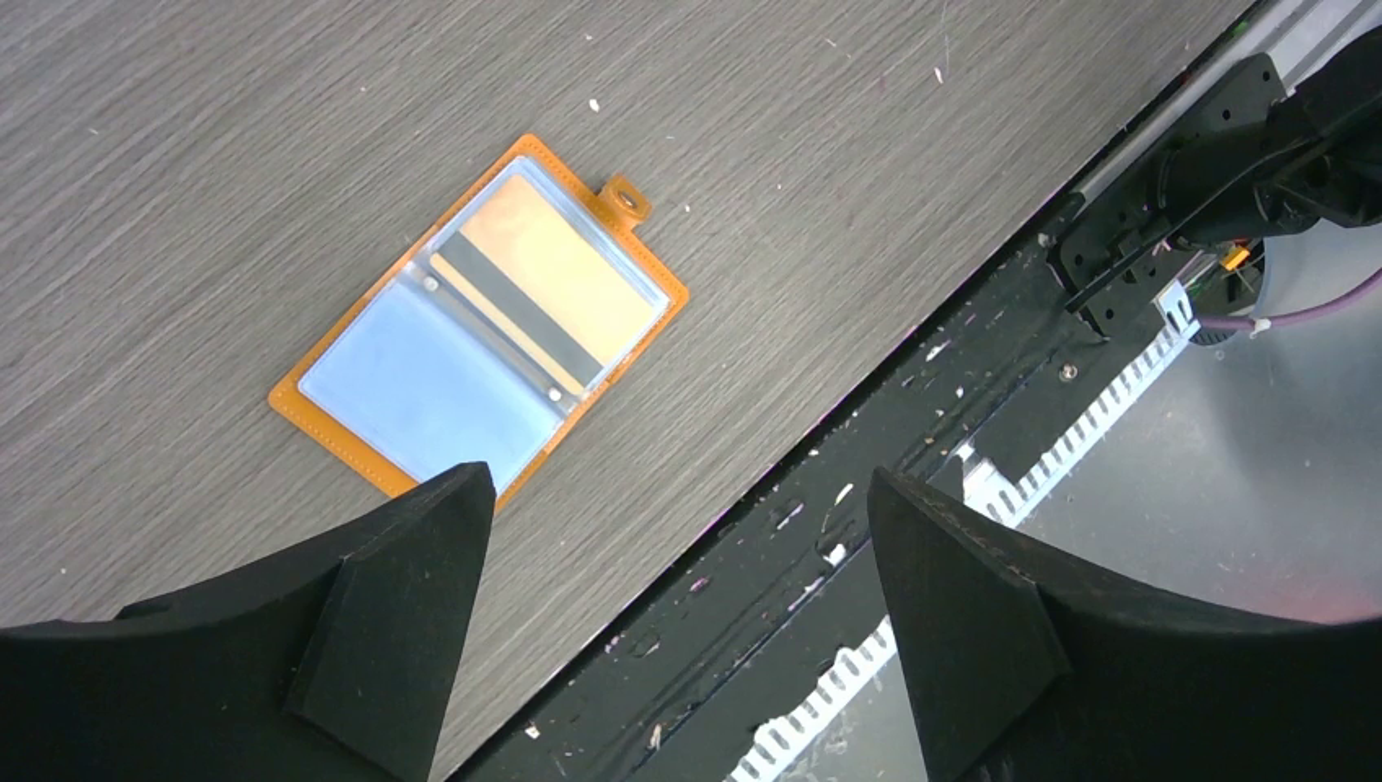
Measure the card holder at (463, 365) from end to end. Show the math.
Physical size ≈ 16.9 cm
Endpoints: (361, 473), (634, 189)
Apparent size = √((634 − 361)² + (473 − 189)²) = 394 px
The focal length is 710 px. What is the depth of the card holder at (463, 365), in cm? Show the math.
Depth = focal length × physical size ÷ apparent size = 710 × 16.9 ÷ 394 = 30.5 cm
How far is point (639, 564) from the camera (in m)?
0.348
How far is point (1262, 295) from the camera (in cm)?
45.9
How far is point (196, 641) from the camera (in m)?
0.061
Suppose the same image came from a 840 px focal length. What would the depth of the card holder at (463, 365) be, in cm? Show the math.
Depth = focal length × physical size ÷ apparent size = 840 × 16.9 ÷ 394 = 36.0 cm
